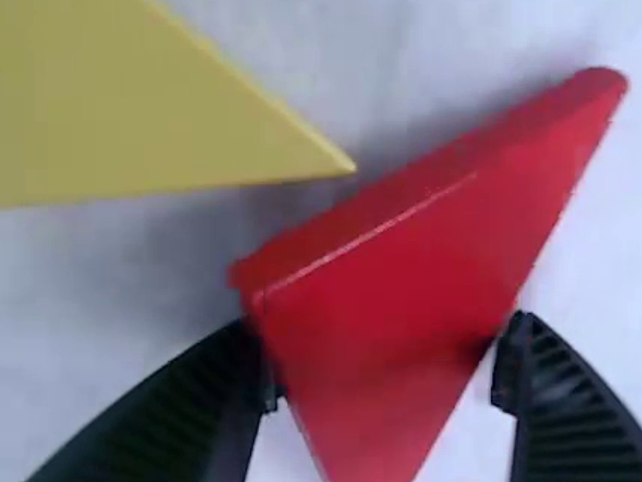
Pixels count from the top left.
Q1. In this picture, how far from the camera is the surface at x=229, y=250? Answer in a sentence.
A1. The surface at x=229, y=250 appears at a camera distance of 0.118 metres.

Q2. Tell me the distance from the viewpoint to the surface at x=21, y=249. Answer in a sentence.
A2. The camera is separated from the surface at x=21, y=249 by 0.113 metres.

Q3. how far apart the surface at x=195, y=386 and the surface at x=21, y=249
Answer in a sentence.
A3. The surface at x=195, y=386 and the surface at x=21, y=249 sit about 0.038 metres from each other.

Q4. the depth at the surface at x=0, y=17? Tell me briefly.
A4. The scene depth at the surface at x=0, y=17 is 0.097 metres.

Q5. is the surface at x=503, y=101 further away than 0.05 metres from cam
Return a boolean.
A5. True

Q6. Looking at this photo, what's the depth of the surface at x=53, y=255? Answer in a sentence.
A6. In camera coordinates, the surface at x=53, y=255 has a depth of 0.114 metres.

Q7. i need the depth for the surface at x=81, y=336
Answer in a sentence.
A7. From where the picture was taken, the surface at x=81, y=336 is about 0.121 metres away.

